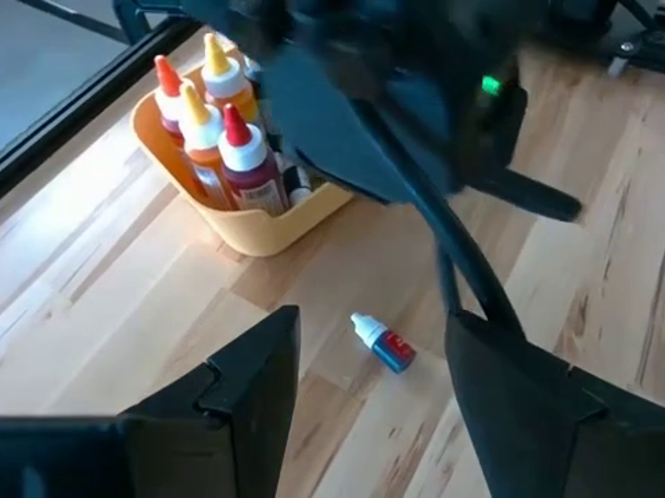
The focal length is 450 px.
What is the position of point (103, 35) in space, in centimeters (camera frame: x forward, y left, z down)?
(227.2, 115.5, -107.9)

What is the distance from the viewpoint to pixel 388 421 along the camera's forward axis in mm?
276

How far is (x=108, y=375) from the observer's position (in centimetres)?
31.0

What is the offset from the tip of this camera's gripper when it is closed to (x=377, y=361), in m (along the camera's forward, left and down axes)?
(0.188, -0.018, 0.055)

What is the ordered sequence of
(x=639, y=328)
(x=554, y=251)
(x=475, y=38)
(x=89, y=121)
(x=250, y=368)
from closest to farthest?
1. (x=250, y=368)
2. (x=475, y=38)
3. (x=639, y=328)
4. (x=554, y=251)
5. (x=89, y=121)

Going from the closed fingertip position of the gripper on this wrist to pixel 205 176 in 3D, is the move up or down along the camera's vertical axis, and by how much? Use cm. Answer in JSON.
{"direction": "up", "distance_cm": 7.0}

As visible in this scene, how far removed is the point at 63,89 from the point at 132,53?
1941mm

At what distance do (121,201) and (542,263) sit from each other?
1.147 ft

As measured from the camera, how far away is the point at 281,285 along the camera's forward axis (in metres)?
0.334

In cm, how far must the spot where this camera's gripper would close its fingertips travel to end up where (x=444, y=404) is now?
19.5

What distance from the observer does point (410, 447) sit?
26.7cm

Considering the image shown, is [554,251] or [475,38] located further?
[554,251]

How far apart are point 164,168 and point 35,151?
0.206 meters

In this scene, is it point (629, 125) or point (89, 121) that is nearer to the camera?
point (629, 125)

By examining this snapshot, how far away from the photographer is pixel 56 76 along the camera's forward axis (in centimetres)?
211.5

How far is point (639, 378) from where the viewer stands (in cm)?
27.5

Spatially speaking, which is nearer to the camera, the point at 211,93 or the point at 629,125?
the point at 211,93

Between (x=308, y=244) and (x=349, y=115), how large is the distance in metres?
0.240

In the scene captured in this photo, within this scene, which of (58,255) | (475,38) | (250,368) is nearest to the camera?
(250,368)

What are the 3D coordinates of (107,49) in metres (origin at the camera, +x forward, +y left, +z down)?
(2.196, 1.096, -0.975)

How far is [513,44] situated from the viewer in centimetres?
11.5

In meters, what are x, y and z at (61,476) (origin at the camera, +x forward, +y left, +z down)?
(0.035, 0.021, 0.018)

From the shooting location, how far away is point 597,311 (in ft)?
0.984

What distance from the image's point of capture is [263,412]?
0.070 meters

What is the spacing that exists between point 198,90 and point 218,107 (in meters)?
0.036

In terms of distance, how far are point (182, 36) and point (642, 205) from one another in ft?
1.591

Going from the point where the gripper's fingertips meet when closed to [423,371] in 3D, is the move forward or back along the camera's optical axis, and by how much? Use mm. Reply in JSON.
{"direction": "forward", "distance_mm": 182}
